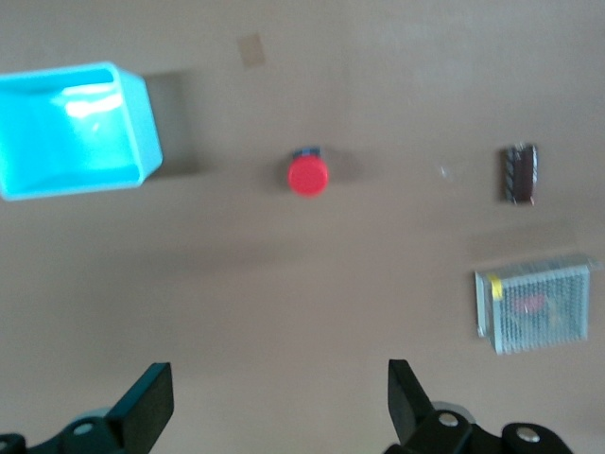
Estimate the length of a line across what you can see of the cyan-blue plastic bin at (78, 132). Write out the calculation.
True span ≈ 11.3 cm
Endpoints: (69, 67), (83, 191)
Span in the image = √((83 − 69)² + (191 − 67)²) = 125 px
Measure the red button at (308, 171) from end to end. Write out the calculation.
True span ≈ 3.8 cm
Endpoints: (308, 155), (308, 196)
Span in the image = 196 − 155 = 41 px
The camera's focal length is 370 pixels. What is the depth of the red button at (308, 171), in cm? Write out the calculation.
Depth = focal length × true span ÷ span in the image = 370 × 3.8 ÷ 41 = 34.3 cm
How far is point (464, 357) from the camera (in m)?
0.501
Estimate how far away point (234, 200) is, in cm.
42.9
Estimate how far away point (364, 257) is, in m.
0.452
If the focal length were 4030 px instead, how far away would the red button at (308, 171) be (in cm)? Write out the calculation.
Depth = focal length × true span ÷ span in the image = 4030 × 3.8 ÷ 41 = 373.5 cm
